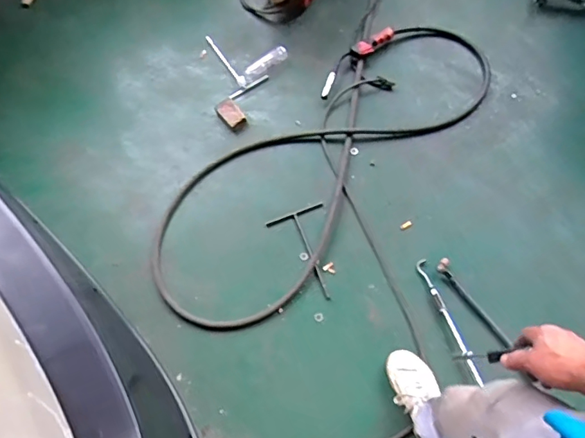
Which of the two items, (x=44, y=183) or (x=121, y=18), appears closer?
(x=44, y=183)

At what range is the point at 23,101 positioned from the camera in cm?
190.8

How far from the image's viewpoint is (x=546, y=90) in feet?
5.64

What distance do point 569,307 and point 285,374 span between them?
0.82m

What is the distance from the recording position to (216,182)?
164.4cm

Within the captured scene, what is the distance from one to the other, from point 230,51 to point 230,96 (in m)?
0.26

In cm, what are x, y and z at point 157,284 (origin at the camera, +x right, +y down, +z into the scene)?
(-40.7, 19.7, 148.3)

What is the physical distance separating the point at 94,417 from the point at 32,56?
184.3 centimetres

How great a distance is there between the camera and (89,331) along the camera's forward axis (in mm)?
729

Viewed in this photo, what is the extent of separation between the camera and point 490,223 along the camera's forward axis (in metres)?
1.46

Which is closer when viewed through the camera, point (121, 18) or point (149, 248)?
point (149, 248)

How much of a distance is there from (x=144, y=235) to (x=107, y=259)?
135mm

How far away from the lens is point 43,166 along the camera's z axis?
170.6 cm

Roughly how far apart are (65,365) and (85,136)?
49.57 inches

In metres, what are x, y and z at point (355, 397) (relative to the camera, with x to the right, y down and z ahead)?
(0.161, 0.461, 1.265)

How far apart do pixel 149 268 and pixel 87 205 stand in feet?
1.14

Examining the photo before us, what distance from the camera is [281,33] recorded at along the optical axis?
79.76 inches

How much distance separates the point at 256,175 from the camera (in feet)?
5.37

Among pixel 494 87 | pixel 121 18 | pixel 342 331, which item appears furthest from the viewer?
pixel 121 18

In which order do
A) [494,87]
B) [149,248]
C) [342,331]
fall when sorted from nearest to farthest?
[342,331] < [149,248] < [494,87]

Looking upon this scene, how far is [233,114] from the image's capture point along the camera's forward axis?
170.2 cm

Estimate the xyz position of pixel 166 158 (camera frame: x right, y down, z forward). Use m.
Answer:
(-0.438, -0.212, 1.713)

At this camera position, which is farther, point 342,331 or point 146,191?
point 146,191
